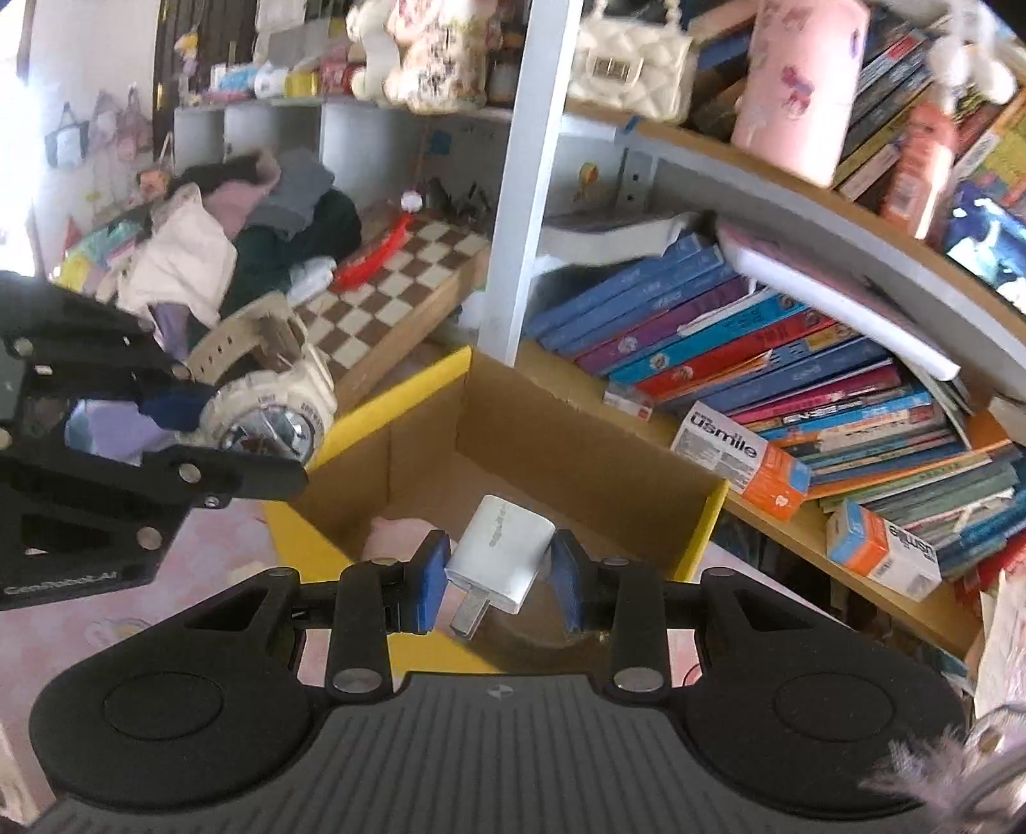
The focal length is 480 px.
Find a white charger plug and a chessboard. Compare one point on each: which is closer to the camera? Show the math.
White charger plug: pixel (500, 551), depth: about 13.4 cm
Chessboard: pixel (365, 328), depth: about 46.8 cm
Compare the depths: 13.4 < 46.8
Closer to the camera: white charger plug
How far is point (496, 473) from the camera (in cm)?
45.2
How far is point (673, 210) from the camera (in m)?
0.575
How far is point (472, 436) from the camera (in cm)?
44.7
